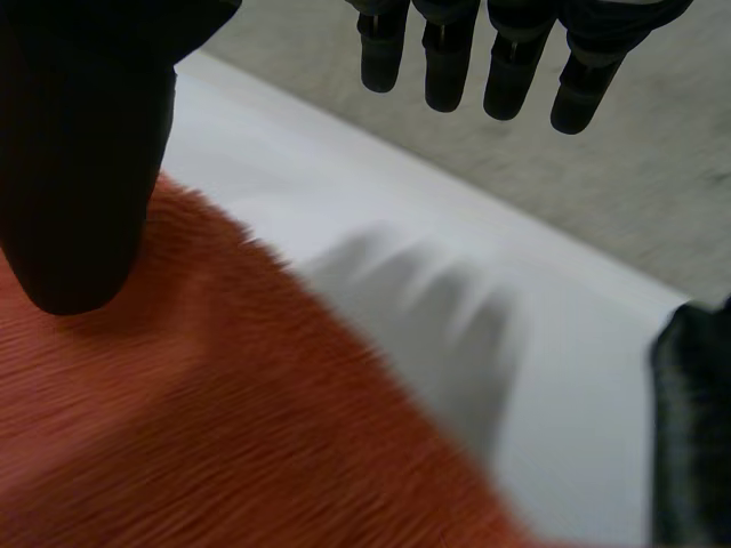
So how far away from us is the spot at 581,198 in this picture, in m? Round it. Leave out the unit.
0.46
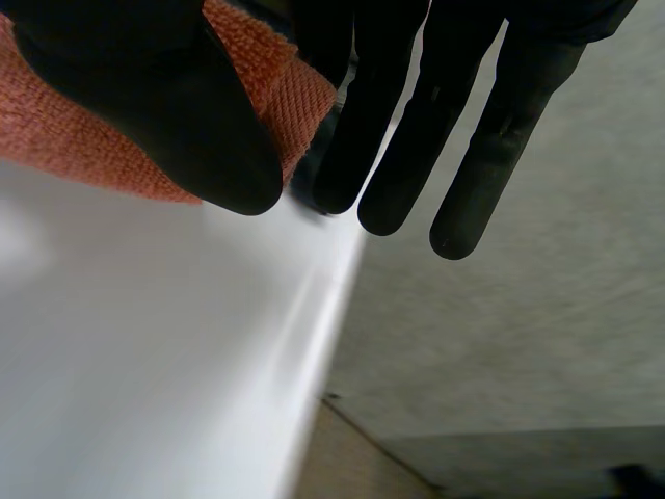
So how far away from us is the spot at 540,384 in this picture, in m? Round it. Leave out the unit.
0.94
